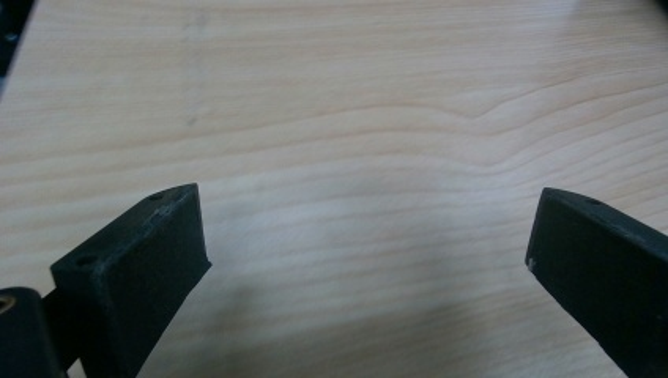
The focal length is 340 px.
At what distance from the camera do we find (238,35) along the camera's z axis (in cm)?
17.0

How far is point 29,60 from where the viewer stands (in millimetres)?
159

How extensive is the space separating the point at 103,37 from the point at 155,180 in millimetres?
92

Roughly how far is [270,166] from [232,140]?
2.0cm

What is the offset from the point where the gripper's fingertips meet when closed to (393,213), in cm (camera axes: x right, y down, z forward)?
(1.2, 0.3, 1.5)

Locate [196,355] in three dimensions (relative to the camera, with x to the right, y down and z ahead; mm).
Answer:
(-42, 51, 104)

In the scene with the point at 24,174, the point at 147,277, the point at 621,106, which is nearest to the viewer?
the point at 147,277

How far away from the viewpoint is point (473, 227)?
12.5cm

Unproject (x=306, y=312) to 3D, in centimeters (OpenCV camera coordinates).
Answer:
(-0.8, 4.1, 11.1)

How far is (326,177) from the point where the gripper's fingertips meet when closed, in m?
0.027

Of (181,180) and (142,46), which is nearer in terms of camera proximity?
(181,180)

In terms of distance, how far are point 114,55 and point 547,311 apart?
0.691 ft

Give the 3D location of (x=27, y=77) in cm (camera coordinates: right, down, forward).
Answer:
(-13.8, -5.0, 15.4)

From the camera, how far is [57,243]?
119mm

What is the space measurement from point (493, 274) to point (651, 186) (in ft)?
0.254

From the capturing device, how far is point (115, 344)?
0.060 meters

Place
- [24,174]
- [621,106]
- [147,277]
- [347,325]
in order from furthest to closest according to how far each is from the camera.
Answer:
[621,106]
[24,174]
[347,325]
[147,277]

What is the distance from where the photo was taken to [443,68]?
162mm

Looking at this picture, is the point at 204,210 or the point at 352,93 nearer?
the point at 204,210

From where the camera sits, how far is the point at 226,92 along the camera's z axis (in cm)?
15.3

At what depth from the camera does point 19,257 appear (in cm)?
11.7

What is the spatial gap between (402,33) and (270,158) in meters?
0.097

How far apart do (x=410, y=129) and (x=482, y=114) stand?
1.35 inches

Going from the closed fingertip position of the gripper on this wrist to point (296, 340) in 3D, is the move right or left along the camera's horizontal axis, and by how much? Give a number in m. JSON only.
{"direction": "left", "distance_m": 0.022}

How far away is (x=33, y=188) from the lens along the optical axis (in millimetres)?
128

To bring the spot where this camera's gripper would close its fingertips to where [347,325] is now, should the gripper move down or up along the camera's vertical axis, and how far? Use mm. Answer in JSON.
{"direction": "down", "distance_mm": 37}

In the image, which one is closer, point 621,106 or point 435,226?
point 435,226
